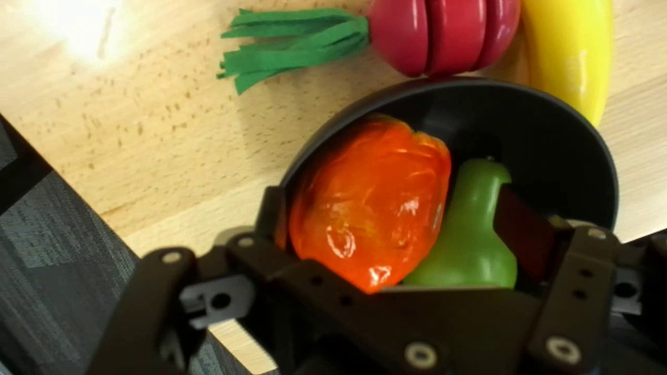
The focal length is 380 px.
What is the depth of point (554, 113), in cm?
16.8
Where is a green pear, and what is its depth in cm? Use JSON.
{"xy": [476, 229], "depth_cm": 19.4}
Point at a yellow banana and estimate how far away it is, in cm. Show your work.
Location: (573, 57)
Edges: (517, 57), (611, 64)
Size in pixels = √((611 − 517)² + (64 − 57)²) = 94 px
Real size ≈ 4.3 cm
Distance = focal length × real size / size in pixels = 380 × 4.3 / 94 = 17.4 cm
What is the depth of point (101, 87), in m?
0.20
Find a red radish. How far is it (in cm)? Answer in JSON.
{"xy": [458, 36], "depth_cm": 15.2}
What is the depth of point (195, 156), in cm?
22.3
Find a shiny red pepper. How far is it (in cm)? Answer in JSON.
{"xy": [370, 202], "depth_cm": 16.3}
